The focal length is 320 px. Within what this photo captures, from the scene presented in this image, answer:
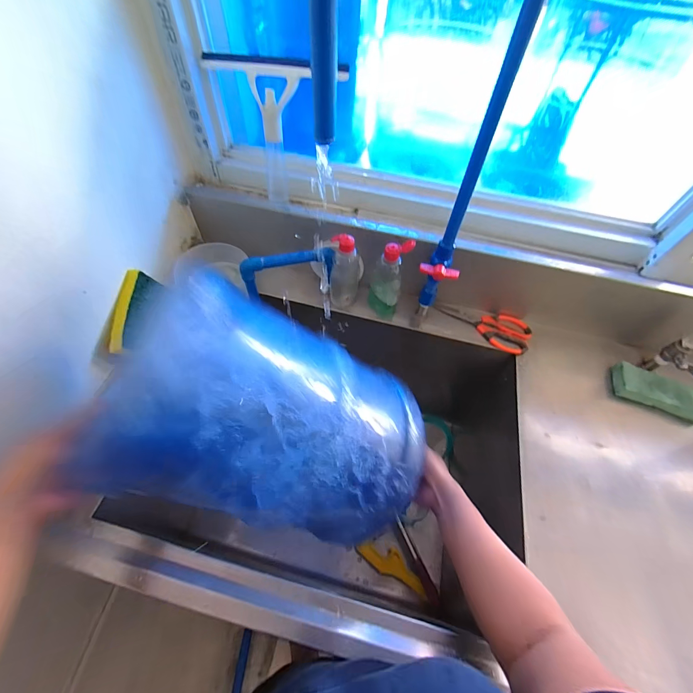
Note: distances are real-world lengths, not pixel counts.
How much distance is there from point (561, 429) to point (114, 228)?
0.82 metres

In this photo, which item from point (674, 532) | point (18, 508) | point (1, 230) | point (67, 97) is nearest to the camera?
point (18, 508)

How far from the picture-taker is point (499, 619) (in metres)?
0.34

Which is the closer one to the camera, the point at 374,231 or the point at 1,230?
the point at 1,230

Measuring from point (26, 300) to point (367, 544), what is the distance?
782mm

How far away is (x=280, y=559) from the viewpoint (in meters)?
0.75

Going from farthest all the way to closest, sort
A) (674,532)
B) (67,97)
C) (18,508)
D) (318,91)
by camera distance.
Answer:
(674,532)
(67,97)
(18,508)
(318,91)

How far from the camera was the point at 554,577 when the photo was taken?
1.459 ft

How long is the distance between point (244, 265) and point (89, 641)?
76.5cm

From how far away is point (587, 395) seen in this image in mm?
624

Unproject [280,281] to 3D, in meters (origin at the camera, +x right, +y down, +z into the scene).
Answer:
(-0.157, -0.154, 0.770)

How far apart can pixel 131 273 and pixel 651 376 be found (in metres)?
0.97

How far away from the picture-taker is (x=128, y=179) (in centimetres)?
53.1

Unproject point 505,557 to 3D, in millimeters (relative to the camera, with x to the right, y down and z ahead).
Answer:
(189, 251, 385)

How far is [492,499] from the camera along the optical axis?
0.60 m

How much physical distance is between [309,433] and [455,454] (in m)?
0.69

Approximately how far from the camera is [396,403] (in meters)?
0.43

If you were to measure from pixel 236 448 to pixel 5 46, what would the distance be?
1.618 feet

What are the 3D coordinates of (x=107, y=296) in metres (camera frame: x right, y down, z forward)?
(-0.386, -0.082, 0.523)

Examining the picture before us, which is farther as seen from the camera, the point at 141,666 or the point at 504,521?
the point at 141,666

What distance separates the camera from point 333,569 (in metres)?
0.75

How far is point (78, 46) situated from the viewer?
0.42 m

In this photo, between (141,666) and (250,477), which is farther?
(141,666)
